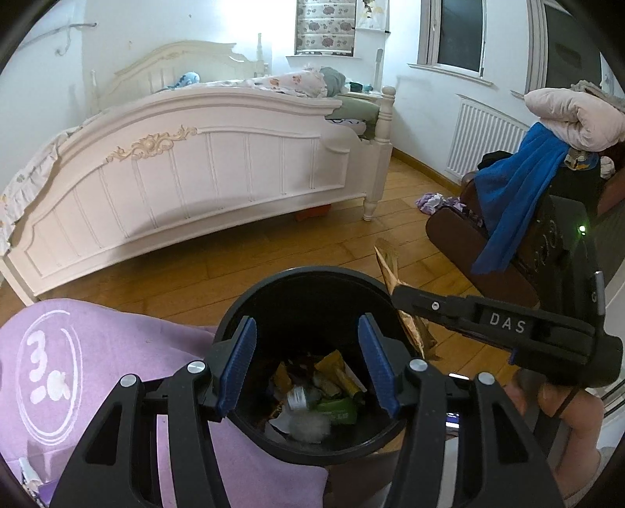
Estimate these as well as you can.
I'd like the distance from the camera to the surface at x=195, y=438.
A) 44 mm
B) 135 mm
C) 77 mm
A
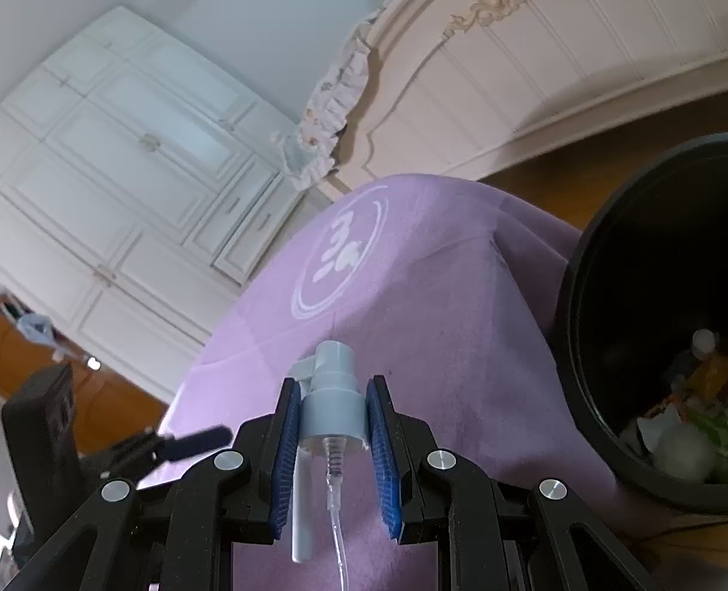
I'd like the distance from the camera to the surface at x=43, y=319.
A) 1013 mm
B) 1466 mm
B
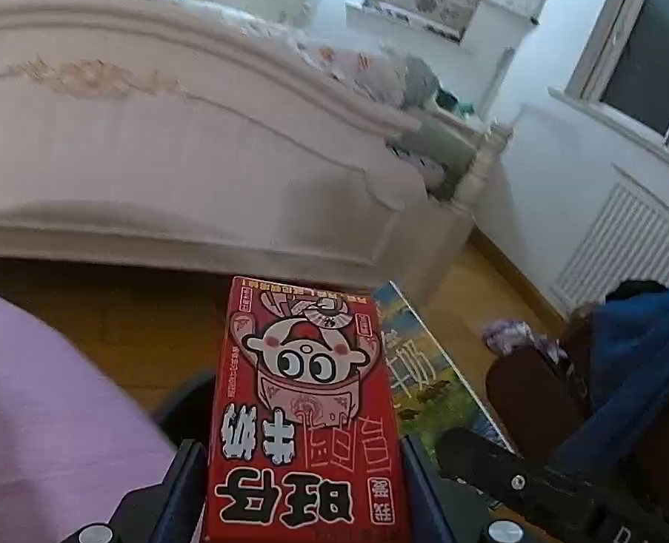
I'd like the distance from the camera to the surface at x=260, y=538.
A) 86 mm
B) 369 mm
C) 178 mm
A
